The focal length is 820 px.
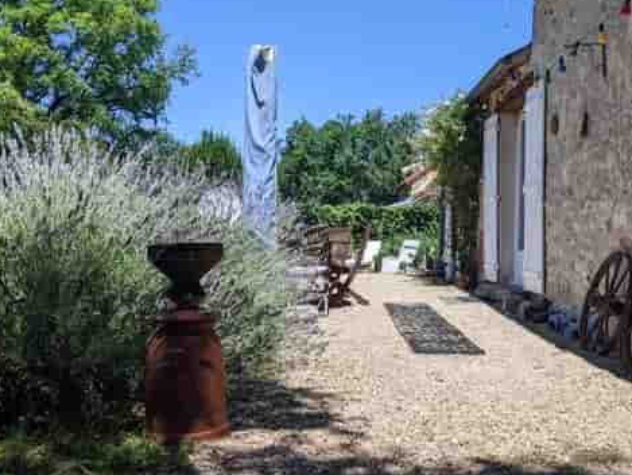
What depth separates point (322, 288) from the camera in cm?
908

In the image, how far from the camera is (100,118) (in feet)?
93.0

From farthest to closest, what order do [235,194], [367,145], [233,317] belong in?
[367,145] > [235,194] > [233,317]

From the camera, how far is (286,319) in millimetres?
5201

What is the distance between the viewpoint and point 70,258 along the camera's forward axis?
3.96 m

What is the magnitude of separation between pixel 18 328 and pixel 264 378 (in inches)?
77.6

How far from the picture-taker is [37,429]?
4.00 m

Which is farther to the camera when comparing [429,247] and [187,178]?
[429,247]

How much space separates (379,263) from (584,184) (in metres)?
11.6

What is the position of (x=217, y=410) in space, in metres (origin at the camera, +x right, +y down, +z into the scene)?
(-0.45, 0.81, 3.93)

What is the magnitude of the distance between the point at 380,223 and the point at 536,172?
12622mm

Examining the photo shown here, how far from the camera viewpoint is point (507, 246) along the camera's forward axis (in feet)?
35.4

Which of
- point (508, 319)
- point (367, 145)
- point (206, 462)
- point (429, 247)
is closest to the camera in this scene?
point (206, 462)

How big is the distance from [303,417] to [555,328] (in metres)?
4.19

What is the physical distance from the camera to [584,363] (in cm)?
595

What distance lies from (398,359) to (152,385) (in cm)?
270

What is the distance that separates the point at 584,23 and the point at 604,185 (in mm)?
1698

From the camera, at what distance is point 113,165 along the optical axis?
4560mm

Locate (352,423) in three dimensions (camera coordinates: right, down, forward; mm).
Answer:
(190, 953, 4287)

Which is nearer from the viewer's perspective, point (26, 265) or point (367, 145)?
point (26, 265)

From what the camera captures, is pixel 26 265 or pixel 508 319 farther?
pixel 508 319

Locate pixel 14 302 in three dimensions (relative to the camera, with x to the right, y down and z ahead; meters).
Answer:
(-1.36, 0.29, 3.88)

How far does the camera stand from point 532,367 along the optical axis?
5804 millimetres
